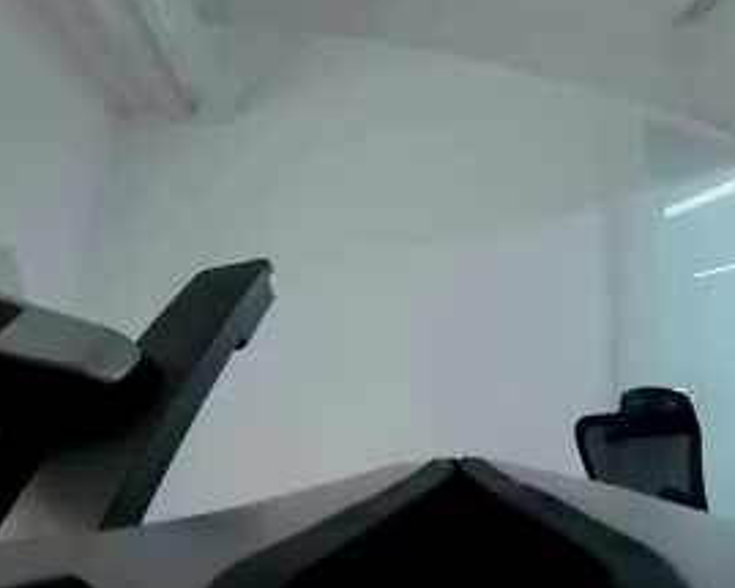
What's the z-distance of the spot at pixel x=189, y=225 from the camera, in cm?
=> Maybe 157.4 cm.
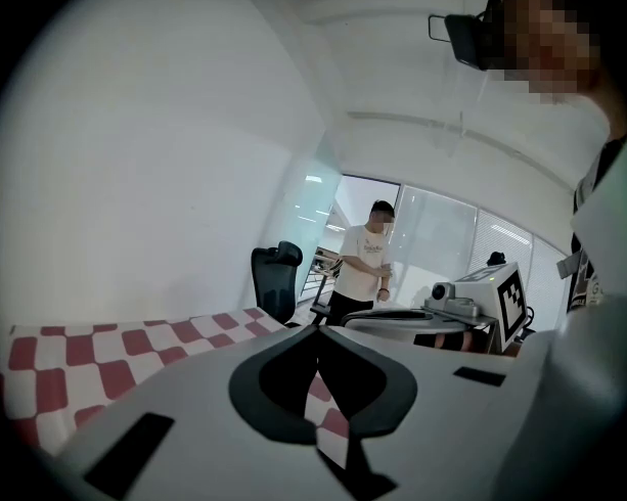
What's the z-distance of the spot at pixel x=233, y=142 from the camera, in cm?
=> Maybe 75.7 cm.
